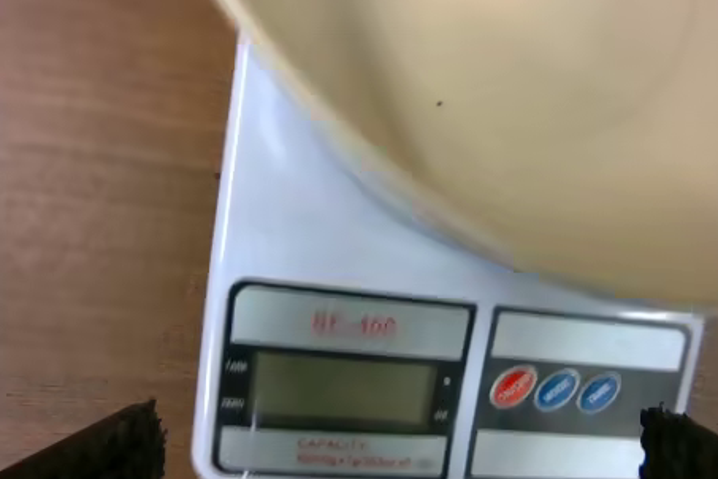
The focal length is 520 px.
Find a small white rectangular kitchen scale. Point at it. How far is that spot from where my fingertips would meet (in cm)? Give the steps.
Where the fingertips would meet: at (407, 437), depth ≈ 9.5 cm
Small white rectangular kitchen scale: at (417, 375), depth ≈ 14.8 cm
Ahead = object depth - fingertip depth = 14.8 - 9.5 = 5.3 cm
Right of the fingertips ≈ 0.2 cm
Down from the fingertips ≈ 0.1 cm
Distance = √(ahead² + right² + down²) = √(5.3² + 0.2² + 0.1²) = 5.3 cm
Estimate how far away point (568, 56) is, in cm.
13.4
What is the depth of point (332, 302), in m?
0.14
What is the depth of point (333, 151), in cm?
13.6
